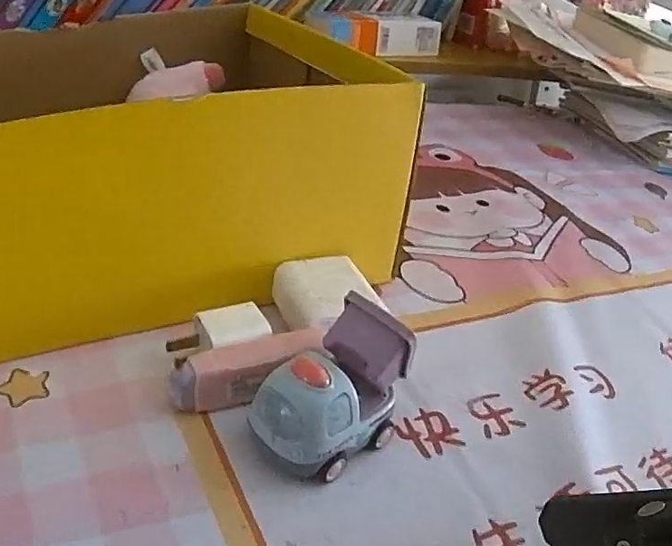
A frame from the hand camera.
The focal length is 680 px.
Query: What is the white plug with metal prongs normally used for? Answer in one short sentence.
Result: It is used to charge or power electronic devices from a wall socket.
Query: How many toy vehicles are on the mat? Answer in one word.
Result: One
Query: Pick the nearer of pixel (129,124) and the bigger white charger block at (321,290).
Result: pixel (129,124)
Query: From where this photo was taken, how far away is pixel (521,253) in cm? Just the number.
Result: 44.1
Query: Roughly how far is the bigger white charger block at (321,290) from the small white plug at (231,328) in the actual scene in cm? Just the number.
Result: 5.2
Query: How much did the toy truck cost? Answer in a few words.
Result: Can't tell from the photo.
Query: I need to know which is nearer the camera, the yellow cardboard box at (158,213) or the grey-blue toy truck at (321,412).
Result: grey-blue toy truck
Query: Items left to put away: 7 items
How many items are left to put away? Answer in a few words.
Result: 7 items
